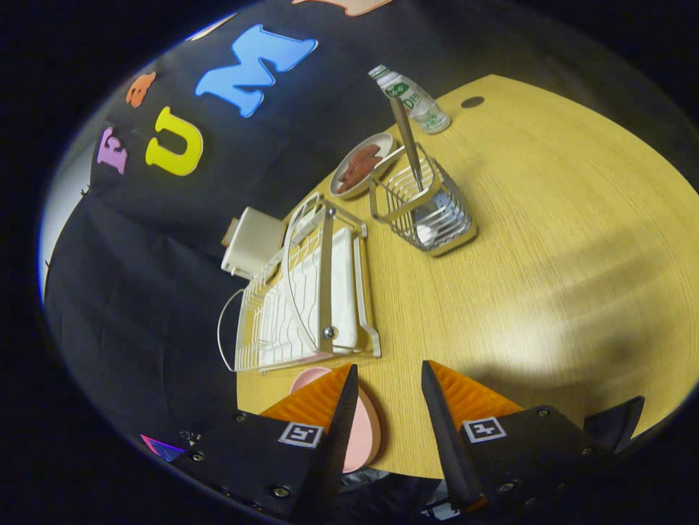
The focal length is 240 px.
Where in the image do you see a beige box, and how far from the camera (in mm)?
(253, 241), 666 mm

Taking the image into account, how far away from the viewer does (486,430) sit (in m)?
0.05

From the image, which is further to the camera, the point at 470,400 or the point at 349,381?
the point at 349,381

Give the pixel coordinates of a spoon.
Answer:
(407, 142)

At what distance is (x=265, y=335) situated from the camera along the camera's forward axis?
1.784 ft

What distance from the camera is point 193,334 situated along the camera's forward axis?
887mm

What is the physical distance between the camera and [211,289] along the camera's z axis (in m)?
1.05

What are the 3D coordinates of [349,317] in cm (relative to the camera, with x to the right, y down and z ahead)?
(-0.2, 7.9, 29.3)

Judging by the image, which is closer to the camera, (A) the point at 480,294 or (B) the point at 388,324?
(A) the point at 480,294

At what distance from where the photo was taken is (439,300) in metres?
0.23

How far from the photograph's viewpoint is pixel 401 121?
20.0 centimetres

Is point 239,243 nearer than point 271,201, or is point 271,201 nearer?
point 239,243

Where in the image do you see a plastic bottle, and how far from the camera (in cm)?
(412, 98), 29.9 cm

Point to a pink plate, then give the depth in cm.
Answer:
[362,430], 20.8 cm

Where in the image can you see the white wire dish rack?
[303, 299]

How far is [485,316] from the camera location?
0.585ft

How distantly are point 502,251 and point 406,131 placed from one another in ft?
0.56

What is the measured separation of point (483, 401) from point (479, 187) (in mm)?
266

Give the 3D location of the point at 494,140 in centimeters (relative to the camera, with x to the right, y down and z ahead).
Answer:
(19.6, -20.6, 25.2)

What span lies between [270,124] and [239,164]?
0.652 ft

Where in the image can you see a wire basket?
(423, 208)

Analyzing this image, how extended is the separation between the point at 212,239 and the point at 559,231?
121.4 centimetres

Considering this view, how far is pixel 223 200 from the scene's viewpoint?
0.82m
